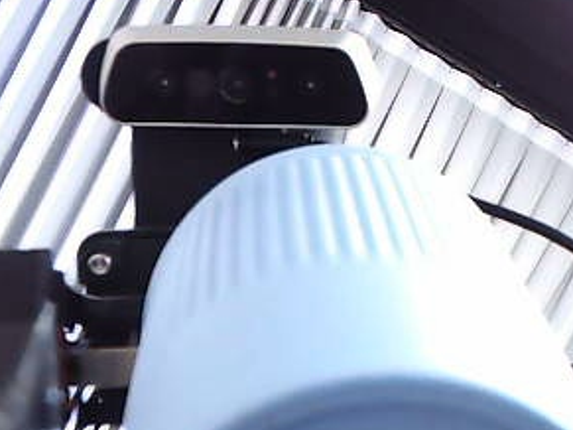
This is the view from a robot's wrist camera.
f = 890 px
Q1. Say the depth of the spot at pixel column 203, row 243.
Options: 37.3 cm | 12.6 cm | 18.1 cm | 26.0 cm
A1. 12.6 cm

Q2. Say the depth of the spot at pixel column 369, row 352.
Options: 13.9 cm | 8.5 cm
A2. 8.5 cm

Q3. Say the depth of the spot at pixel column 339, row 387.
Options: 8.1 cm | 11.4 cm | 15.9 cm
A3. 8.1 cm

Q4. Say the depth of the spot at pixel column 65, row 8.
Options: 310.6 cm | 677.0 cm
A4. 310.6 cm

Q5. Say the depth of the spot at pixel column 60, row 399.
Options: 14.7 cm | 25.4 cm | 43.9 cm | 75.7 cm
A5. 25.4 cm

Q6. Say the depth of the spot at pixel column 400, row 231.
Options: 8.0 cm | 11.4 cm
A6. 11.4 cm

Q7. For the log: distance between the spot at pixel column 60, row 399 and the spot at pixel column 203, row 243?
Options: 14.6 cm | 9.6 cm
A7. 14.6 cm

